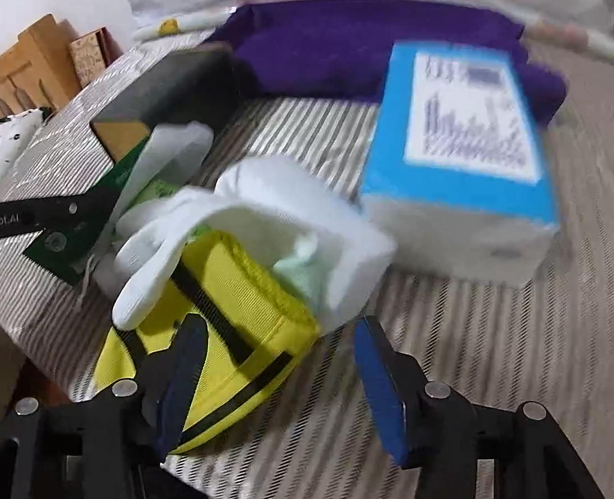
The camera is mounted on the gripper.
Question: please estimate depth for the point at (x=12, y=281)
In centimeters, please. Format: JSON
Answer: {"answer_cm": 23.0}

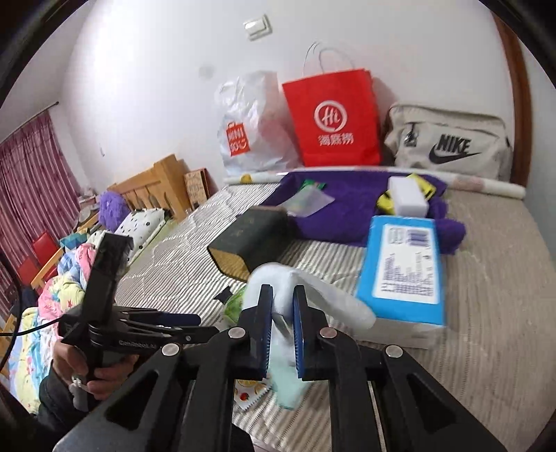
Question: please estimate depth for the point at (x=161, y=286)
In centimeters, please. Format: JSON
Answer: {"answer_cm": 36.7}

